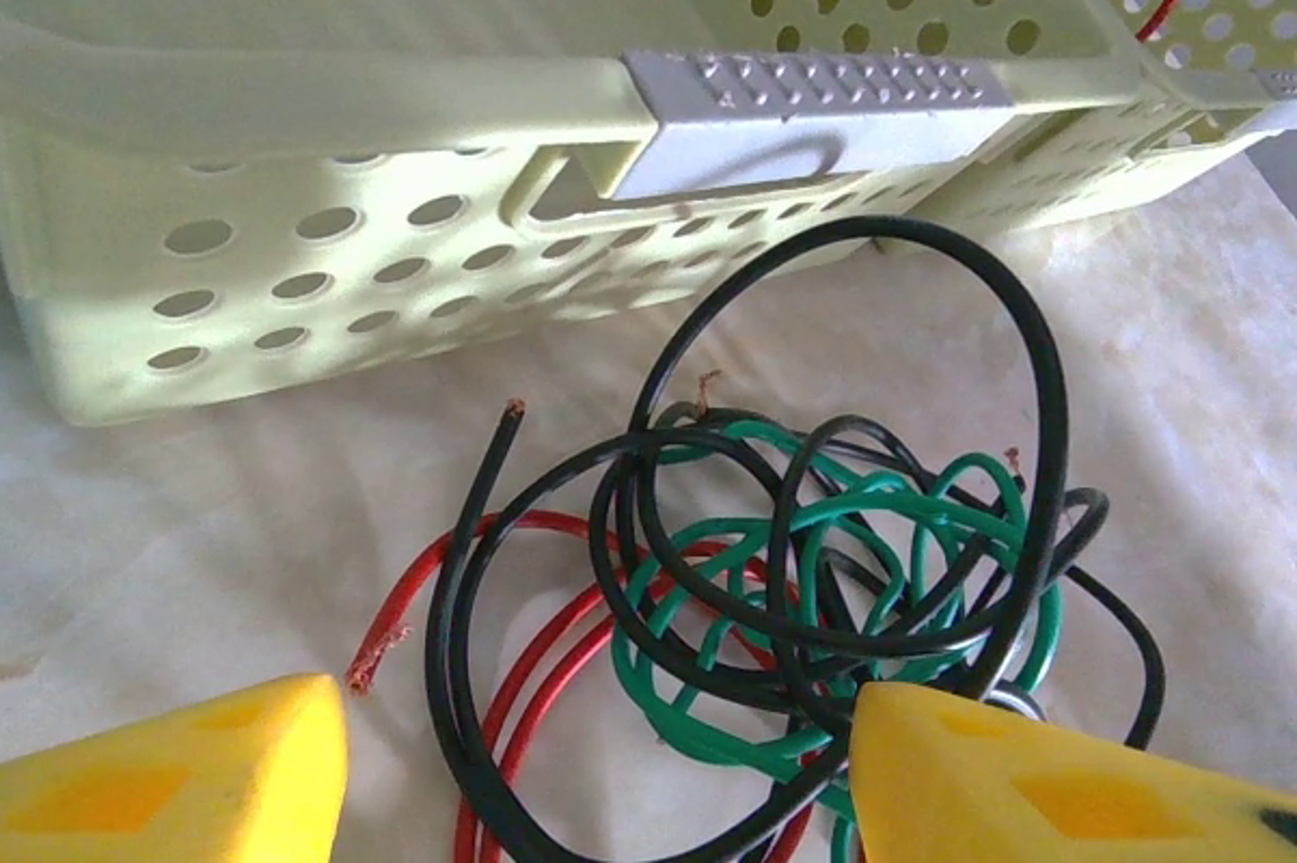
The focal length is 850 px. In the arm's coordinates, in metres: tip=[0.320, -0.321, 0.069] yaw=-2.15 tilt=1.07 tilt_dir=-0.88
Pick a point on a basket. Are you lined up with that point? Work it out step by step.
Basket: at (296, 137)
Going straight down, the gripper lands at: (454, 772)
Offset right in the image ≈ -0.046 m
Offset up in the image ≈ 0.036 m
Image right, in the arm's axes = (cos(yaw), sin(yaw)) = (cos(-2.15), sin(-2.15)) = (-0.547, -0.837)
Image up, in the arm's axes = (-sin(yaw), cos(yaw)) = (0.837, -0.547)
Move = offset right × image right + offset up × image up = -0.046 × (-0.547, -0.837) + 0.036 × (0.837, -0.547) = (0.055, 0.019) m
New position = tip + move = (0.320, -0.321) + (0.055, 0.019) = (0.375, -0.302) m
Length of the move = √(0.055² + 0.019²) = 0.058 m
Lined up (within 0.02 m)? 0.058 ≥ 0.02, so no
